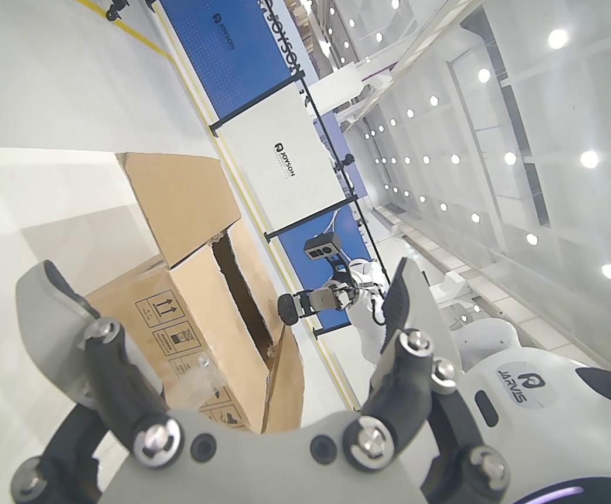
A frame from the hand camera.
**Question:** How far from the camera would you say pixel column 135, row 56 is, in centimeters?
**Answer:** Depth: 195.0 cm.

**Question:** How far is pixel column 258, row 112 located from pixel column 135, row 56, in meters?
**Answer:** Roughly 1.314 m.

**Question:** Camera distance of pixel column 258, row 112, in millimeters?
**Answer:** Around 2992 mm.

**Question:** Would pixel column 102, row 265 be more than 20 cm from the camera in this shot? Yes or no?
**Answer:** Yes.

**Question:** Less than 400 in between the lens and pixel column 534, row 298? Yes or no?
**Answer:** Yes.

